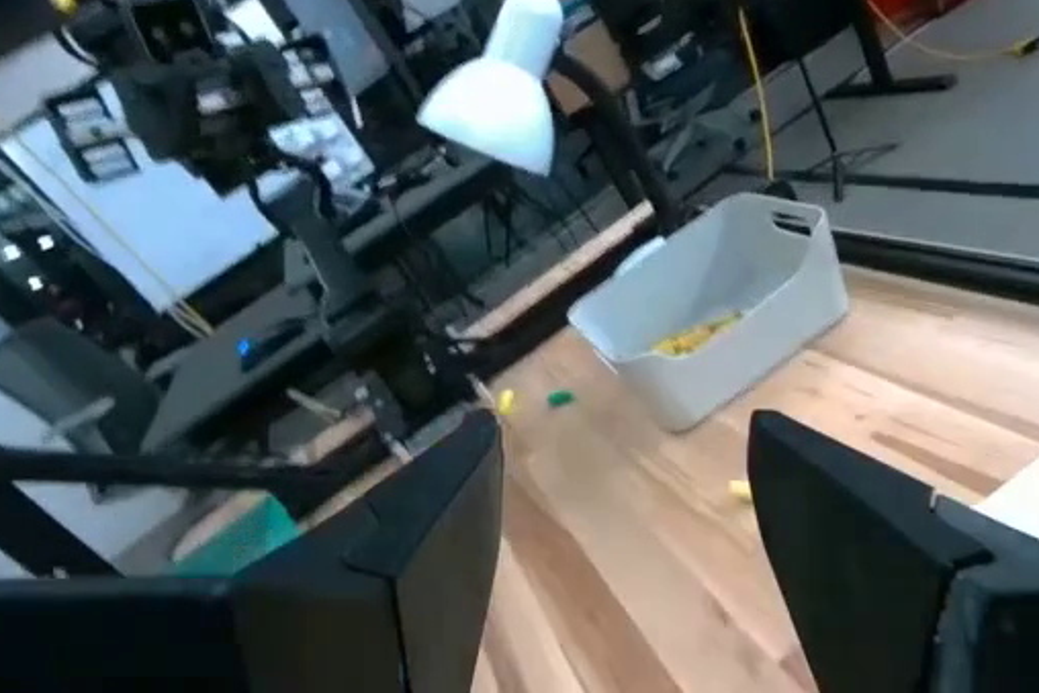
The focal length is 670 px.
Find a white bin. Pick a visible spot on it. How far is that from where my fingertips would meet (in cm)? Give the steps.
Where the fingertips would meet: pixel (637, 437), depth ≈ 10.9 cm
White bin: pixel (749, 260), depth ≈ 60.6 cm
Forward = object depth - fingertip depth = 60.6 - 10.9 = 49.7 cm
Right of the fingertips ≈ 15.1 cm
Down from the fingertips ≈ -7.7 cm
Total distance = sqrt(forward^2 + right^2 + down^2) = sqrt(49.7^2 + 15.1^2 + (-7.7)^2) = 52.5 cm
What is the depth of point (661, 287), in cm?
59.1
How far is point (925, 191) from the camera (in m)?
2.20
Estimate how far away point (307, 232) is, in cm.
72.4
